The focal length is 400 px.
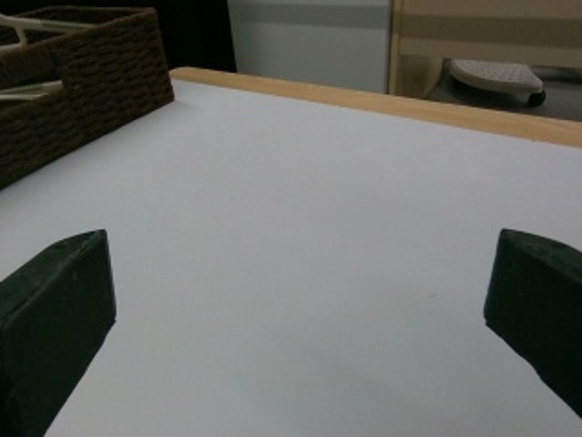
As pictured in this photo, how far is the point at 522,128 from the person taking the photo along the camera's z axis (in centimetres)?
43.7

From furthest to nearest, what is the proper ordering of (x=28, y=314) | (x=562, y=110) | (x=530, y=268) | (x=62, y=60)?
(x=562, y=110), (x=62, y=60), (x=530, y=268), (x=28, y=314)

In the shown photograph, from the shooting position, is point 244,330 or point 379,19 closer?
point 244,330

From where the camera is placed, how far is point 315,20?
1524 millimetres

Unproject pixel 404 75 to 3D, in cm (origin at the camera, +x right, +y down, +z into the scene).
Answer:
(44.0, -55.7, 157.1)

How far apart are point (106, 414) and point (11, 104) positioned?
1.120 ft

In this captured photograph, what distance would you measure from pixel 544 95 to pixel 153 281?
1911 mm

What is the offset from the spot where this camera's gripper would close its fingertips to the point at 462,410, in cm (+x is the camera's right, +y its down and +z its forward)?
(8.2, 8.6, 8.4)

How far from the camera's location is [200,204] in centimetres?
34.8

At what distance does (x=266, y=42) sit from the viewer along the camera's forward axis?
1.68m

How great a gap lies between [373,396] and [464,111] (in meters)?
0.39

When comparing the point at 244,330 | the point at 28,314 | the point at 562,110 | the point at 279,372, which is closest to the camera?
the point at 28,314

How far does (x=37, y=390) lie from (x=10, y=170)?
1.406 feet

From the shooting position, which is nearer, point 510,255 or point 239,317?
point 510,255

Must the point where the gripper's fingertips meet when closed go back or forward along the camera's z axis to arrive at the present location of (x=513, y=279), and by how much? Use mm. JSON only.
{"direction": "back", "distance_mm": 25}

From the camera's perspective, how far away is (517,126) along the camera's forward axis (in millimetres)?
440

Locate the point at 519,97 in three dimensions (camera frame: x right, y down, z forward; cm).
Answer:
(98.0, -52.2, 176.7)

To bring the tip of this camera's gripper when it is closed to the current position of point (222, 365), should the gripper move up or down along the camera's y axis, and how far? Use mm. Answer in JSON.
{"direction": "down", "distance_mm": 78}

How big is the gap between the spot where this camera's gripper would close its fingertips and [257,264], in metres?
0.18

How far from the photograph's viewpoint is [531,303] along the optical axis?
0.276ft

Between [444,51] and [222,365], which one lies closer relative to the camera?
[222,365]

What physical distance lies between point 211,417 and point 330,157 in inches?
10.27

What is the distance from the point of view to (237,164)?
15.61 inches

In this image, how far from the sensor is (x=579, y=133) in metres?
0.42

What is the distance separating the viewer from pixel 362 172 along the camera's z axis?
1.200 ft

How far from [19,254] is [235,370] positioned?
0.739ft

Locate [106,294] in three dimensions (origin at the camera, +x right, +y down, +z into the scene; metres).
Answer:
(-0.042, 0.017, 0.086)
